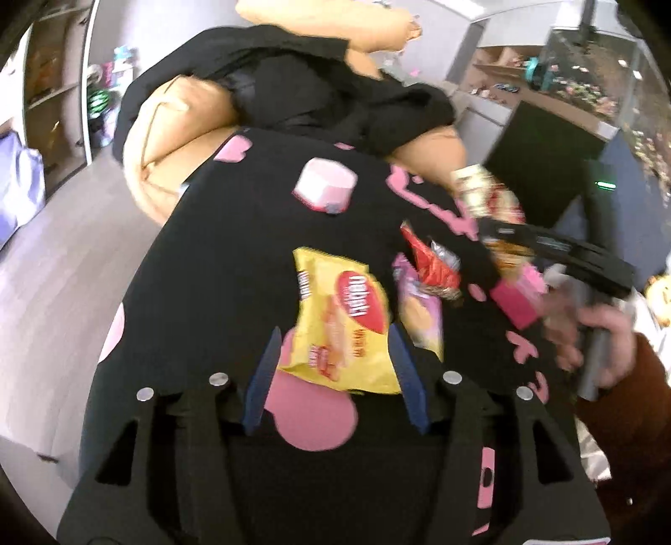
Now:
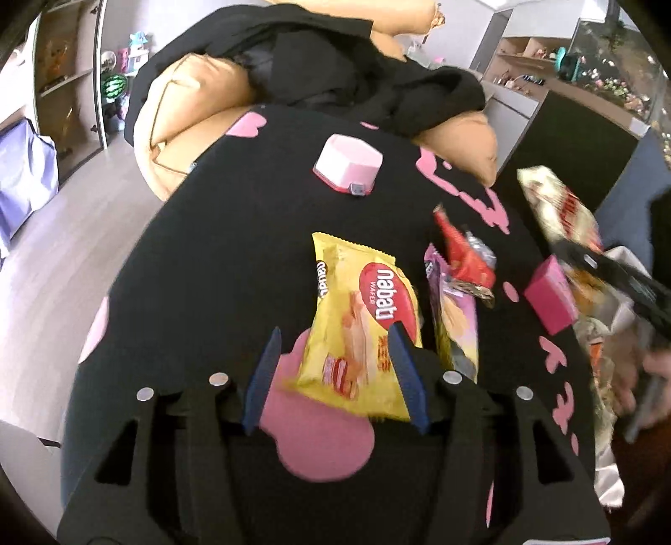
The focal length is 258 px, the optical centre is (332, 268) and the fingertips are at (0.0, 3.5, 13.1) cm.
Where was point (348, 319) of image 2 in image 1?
[327, 316]
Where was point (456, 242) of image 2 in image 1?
[421, 252]
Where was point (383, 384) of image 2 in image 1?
[360, 367]
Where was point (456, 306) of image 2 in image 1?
[422, 306]
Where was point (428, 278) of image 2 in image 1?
[396, 281]
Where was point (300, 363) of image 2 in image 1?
[289, 352]
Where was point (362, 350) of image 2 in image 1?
[340, 340]
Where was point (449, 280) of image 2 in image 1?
[418, 285]
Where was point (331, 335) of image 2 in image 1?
[313, 329]
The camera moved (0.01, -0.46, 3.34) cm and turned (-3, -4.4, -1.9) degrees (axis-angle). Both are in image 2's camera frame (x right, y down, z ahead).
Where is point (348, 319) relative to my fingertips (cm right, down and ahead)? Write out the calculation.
Same point in image 1: (327, 316)
Lens distortion: small
Corrected for the turn = (327, 316) rotated by (3, 4.4, 1.9) degrees = (345, 302)
Parallax in y = 302 − 319 = -17 px
Pixels from centre = 302 − 268 = 34 px
Depth = (focal length × move down − pixels from centre × move ahead) ÷ parallax = (258 × (-0.46) − 34 × 3.34) ÷ (-17) = (-118.68 − 113.56) ÷ (-17) = -232.24 ÷ (-17) = 13.7 cm
Right of the camera = (x − centre x) × depth ÷ focal length = (348 − 332) × 13.7 ÷ 258 = 0.8 cm
Down from the camera = (y − centre y) × depth ÷ focal length = (319 − 268) × 13.7 ÷ 258 = 2.7 cm
From the fingertips = (right, down, depth) − fingertips = (0.8, 2.7, 13.7) − (0.0, 3.5, 13.1) = (0.8, -0.8, 0.6) cm
Between the fingers? maybe
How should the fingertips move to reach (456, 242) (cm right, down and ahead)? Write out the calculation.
Same point in image 1: (421, 252)
Lens distortion: too large to triangulate
Estimated depth ≈ 19.8 cm
Right of the camera ≈ 10.4 cm
Down from the camera ≈ -2.1 cm
From the fingertips = (right, down, depth) − fingertips = (10.4, -2.1, 19.8) − (0.0, 3.5, 13.1) = (10.4, -5.6, 6.7) cm
Between the fingers? no
